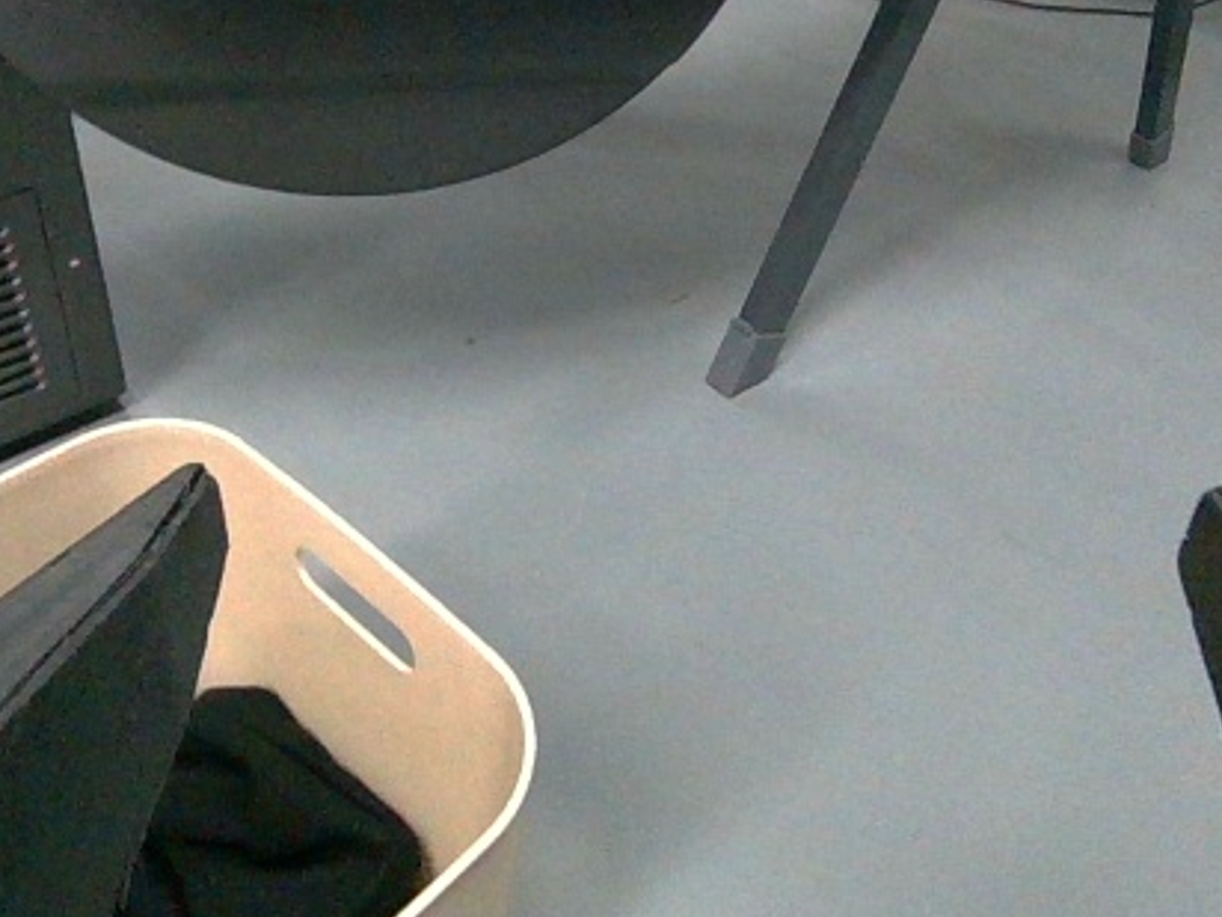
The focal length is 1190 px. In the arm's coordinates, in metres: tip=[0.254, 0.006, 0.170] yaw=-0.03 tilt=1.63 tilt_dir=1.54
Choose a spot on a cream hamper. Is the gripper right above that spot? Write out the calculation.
Cream hamper: at (476, 672)
Where the gripper would land: below the image
Gap right in the image ≈ -0.045 m
Gap up in the image ≈ 0.264 m
Image right, in the arm's axes = (cos(yaw), sin(yaw)) = (cos(-0.03), sin(-0.03)) = (1.000, -0.030)
Image up, in the arm's axes = (-sin(yaw), cos(yaw)) = (0.030, 1.000)
Move = gap right · image right + gap up · image up = -0.045 · (1.000, -0.030) + 0.264 · (0.030, 1.000) = (-0.037, 0.265) m
Target = tip + move = (0.254, 0.006) + (-0.037, 0.265) = (0.217, 0.271) m
Distance to move = √((-0.037)² + 0.265²) = 0.268 m
Lined up (within 0.02 m)? 0.268 ≥ 0.02, so no
